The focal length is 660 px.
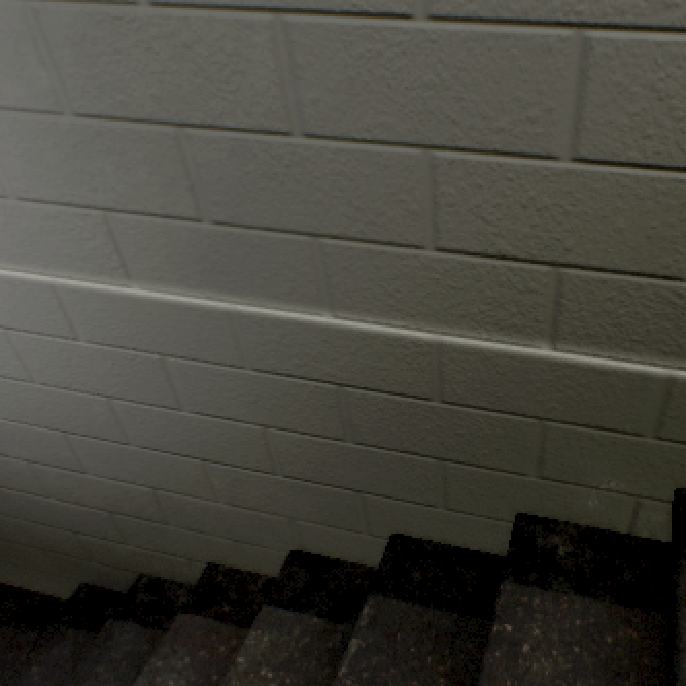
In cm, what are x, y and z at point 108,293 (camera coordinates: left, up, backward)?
(45, 9, -142)

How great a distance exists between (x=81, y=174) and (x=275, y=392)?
527 millimetres

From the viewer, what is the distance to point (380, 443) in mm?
1398

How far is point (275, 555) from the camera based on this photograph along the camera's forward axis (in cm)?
186

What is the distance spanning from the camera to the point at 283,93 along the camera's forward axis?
3.27 feet

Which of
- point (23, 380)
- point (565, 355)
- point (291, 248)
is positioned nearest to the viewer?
point (565, 355)

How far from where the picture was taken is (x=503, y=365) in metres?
1.14

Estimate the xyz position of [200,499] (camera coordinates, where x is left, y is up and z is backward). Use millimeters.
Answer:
(360, -417, -1809)

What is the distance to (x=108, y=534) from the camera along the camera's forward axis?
2.14m

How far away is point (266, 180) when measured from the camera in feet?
3.61

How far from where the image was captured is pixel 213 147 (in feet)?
3.61

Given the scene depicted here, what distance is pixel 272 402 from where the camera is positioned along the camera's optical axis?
1.44m

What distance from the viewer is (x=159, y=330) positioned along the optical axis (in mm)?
1433

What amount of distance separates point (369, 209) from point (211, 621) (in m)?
1.33

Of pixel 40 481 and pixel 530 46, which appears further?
pixel 40 481

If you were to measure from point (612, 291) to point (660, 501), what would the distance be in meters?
0.49

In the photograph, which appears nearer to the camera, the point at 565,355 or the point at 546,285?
the point at 546,285

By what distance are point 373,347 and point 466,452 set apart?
30 centimetres

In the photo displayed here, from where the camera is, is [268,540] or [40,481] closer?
[268,540]

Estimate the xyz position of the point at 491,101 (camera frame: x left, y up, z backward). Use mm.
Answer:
(-202, 321, -876)

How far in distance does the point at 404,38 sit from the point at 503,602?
38.6 inches

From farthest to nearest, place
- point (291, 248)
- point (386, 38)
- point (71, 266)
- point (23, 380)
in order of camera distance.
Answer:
1. point (23, 380)
2. point (71, 266)
3. point (291, 248)
4. point (386, 38)

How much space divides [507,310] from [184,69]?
1.98ft
